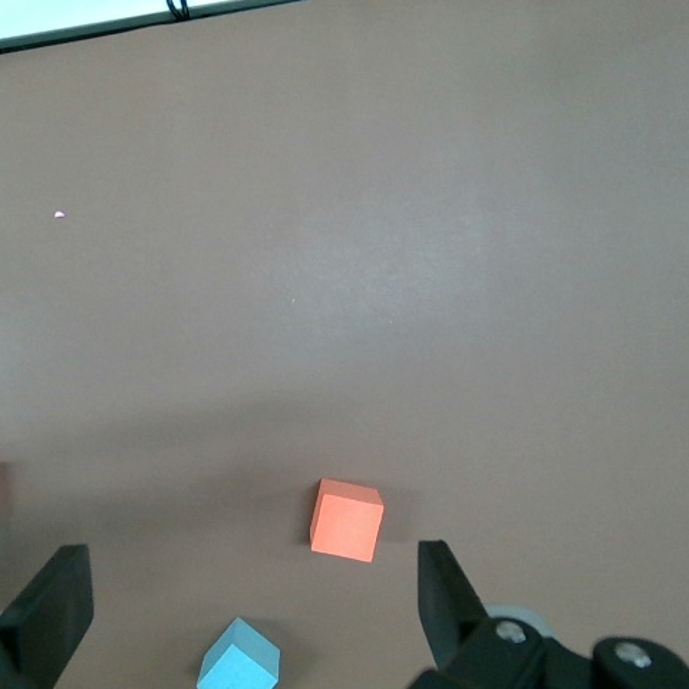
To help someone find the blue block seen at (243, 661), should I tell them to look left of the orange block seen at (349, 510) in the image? yes
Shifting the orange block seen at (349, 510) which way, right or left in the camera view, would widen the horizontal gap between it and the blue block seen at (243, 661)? right
